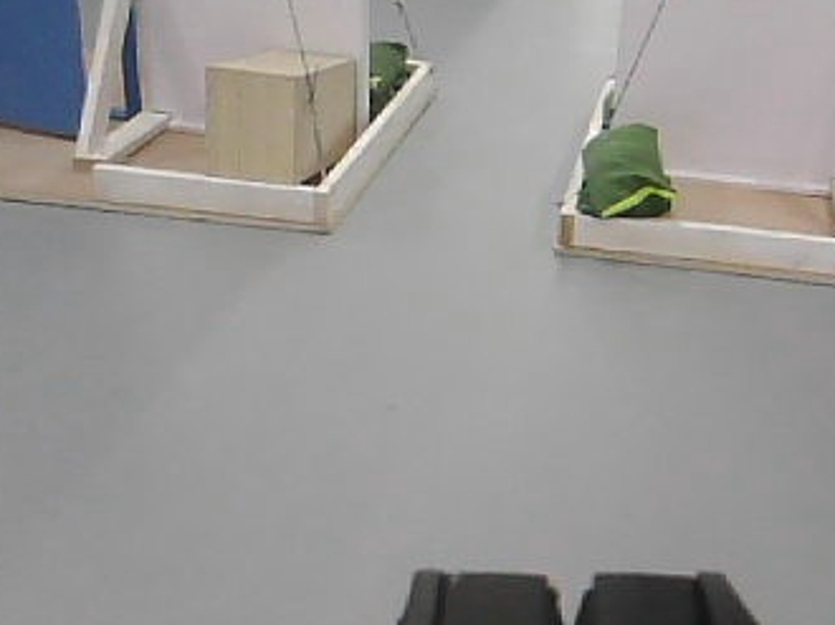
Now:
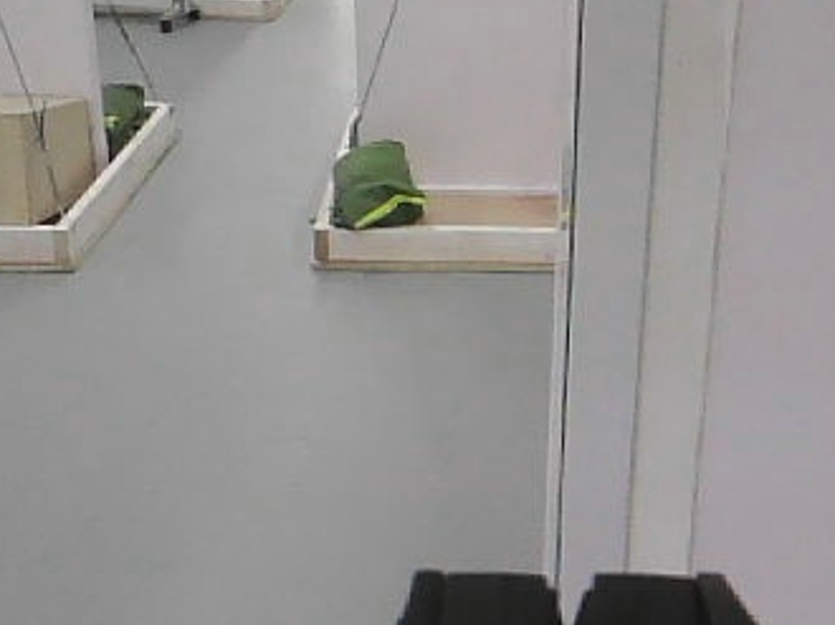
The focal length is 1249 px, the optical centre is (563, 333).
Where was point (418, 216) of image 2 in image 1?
[666, 209]
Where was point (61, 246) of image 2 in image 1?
[321, 208]
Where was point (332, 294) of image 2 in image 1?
[573, 284]
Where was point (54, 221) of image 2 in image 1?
[316, 182]
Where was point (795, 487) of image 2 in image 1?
out of view
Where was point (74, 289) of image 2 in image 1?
[329, 252]
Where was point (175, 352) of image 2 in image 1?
[419, 332]
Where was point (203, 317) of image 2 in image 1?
[447, 296]
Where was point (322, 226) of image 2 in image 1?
[568, 211]
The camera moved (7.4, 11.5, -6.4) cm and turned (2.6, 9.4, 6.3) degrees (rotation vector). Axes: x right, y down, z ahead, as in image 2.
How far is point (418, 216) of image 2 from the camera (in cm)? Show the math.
Same point in image 1: (666, 209)
Lens distortion: small
With the camera's turn undone = (666, 209) rotated by (-2.6, -9.4, -6.3) degrees = (450, 267)
Shift in y = 267 − 216 = 51 px
Pixels from centre = 267 − 333 = -66 px
Depth = (focal length × move down − pixels from centre × move ahead) ÷ shift = (1249 × 11.5 − (-66) × (-6.4)) ÷ 51 = (14363.5 − 422.4) ÷ 51 = 13941.1 ÷ 51 = 273.4 cm
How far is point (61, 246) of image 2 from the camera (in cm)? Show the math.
Same point in image 1: (321, 208)
Lens distortion: small
With the camera's turn undone = (321, 208) rotated by (-2.6, -9.4, -6.3) degrees = (91, 301)
Shift in y = 301 − 246 = 55 px
Pixels from centre = 301 − 333 = -32 px
Depth = (focal length × move down − pixels from centre × move ahead) ÷ shift = (1249 × 11.5 − (-32) × (-6.4)) ÷ 55 = (14363.5 − 204.8) ÷ 55 = 14158.7 ÷ 55 = 257.4 cm
